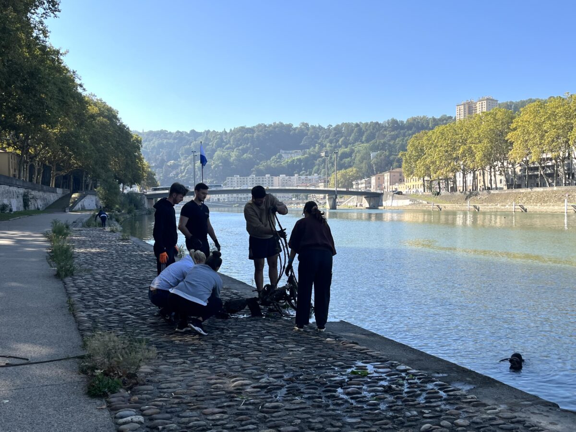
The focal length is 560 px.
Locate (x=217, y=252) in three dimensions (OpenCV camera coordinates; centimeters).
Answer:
(-89, 47, 717)

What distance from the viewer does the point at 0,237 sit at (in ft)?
71.9

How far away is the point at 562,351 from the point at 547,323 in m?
2.03

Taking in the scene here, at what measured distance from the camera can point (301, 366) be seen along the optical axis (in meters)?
5.95

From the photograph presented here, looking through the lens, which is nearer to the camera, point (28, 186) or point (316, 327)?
point (316, 327)

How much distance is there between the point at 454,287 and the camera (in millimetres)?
14578

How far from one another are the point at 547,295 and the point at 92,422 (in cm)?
1156

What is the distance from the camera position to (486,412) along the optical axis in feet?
15.7

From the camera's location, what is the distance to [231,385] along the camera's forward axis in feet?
17.0

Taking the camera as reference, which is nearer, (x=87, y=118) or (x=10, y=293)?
(x=10, y=293)

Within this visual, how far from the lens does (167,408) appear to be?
459cm

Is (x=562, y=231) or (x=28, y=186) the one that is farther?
(x=28, y=186)

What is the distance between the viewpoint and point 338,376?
567 centimetres

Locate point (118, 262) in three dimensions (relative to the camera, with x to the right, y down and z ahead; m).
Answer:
(-4.77, 1.31, 15.92)

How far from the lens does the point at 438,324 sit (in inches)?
395

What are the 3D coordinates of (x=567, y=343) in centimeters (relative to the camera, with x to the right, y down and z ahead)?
(423, 193, 853)

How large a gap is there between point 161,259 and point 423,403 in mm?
4560

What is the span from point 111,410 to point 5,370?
152cm

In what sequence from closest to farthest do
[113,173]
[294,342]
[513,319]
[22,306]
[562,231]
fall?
1. [294,342]
2. [22,306]
3. [513,319]
4. [562,231]
5. [113,173]

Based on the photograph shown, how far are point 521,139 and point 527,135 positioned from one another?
3.89ft

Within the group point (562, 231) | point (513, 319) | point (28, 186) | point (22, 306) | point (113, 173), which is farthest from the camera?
point (113, 173)

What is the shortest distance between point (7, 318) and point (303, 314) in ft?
12.9

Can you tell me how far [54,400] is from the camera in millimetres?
4543
